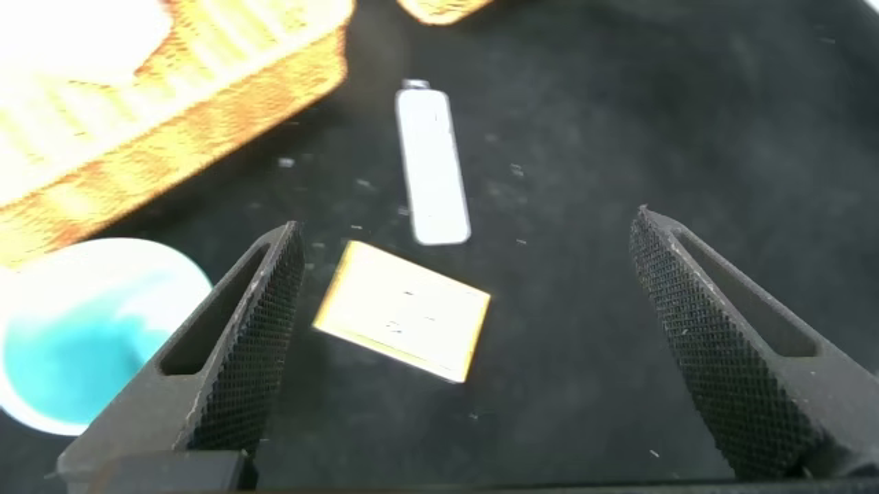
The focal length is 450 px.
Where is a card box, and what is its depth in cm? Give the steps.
Location: (403, 327)
Edge pixels: (331, 282), (477, 339)
Span in pixels = sqrt((477 - 331)**2 + (339 - 282)**2) = 157 px
Actual span ~ 10.0 cm
Depth = focal length * actual span / span in pixels = 450 * 10.0 / 157 = 28.7 cm
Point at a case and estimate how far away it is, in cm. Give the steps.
Location: (431, 165)
Edge pixels: (402, 166), (458, 158)
Span in pixels = sqrt((458 - 402)**2 + (166 - 158)**2) = 57 px
Actual span ~ 4.4 cm
Depth = focal length * actual span / span in pixels = 450 * 4.4 / 57 = 34.7 cm
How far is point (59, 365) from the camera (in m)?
0.200
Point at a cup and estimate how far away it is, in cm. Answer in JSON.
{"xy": [83, 336], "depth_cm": 21.8}
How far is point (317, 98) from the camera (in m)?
0.339
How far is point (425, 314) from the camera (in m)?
0.285
